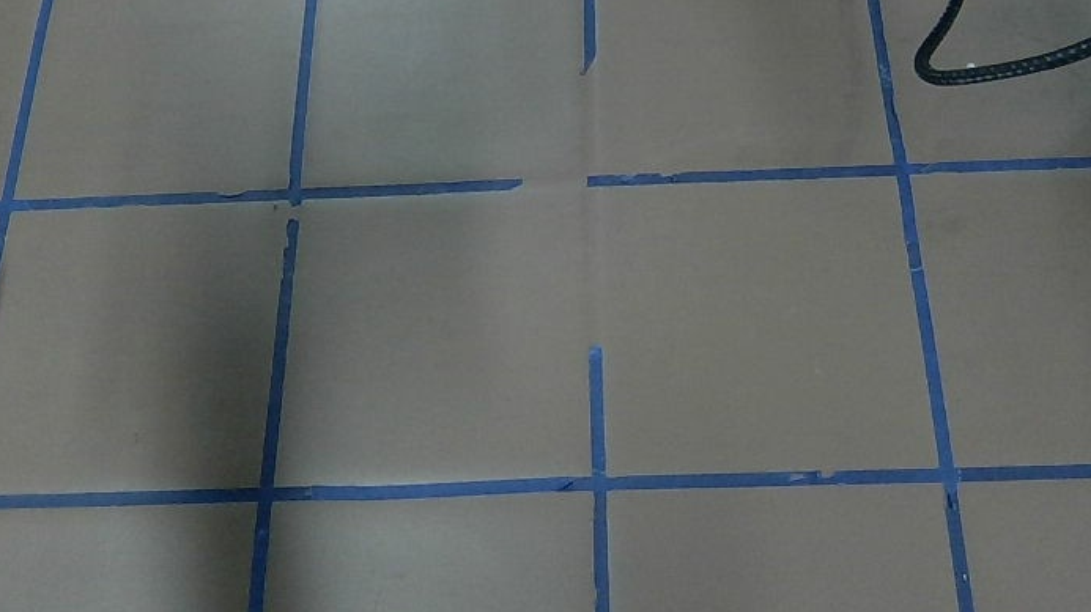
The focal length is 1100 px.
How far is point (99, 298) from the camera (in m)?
0.865
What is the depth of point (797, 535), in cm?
76.7
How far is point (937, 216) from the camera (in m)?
0.859
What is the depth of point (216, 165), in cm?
90.7
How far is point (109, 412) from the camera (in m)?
0.827
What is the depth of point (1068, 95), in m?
0.896
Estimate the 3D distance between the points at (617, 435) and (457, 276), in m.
0.177
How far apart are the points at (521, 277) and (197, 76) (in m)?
0.340
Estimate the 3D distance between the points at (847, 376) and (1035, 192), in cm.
21.8
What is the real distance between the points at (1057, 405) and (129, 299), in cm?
70.4
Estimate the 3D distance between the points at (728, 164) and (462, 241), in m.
0.222
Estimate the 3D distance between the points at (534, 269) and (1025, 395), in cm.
37.3
